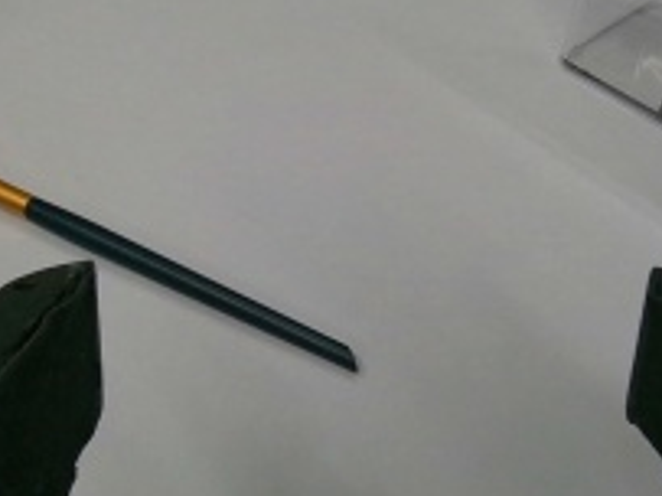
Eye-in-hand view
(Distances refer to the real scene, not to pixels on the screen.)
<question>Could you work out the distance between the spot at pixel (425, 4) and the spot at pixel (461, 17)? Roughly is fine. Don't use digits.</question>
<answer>sixteen millimetres</answer>
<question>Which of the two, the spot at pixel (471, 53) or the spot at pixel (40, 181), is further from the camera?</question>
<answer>the spot at pixel (471, 53)</answer>
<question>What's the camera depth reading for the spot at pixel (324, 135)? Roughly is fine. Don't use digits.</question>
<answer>two hundred thirty-two millimetres</answer>
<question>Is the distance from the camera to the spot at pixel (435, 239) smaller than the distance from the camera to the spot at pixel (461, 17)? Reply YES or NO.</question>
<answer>YES</answer>
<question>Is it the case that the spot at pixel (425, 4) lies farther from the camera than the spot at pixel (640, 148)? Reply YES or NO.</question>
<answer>YES</answer>
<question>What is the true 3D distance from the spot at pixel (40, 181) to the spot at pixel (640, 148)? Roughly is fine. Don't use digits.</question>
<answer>one hundred eighty-nine millimetres</answer>
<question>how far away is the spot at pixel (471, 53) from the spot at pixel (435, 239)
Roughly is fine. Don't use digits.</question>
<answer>eighty-nine millimetres</answer>
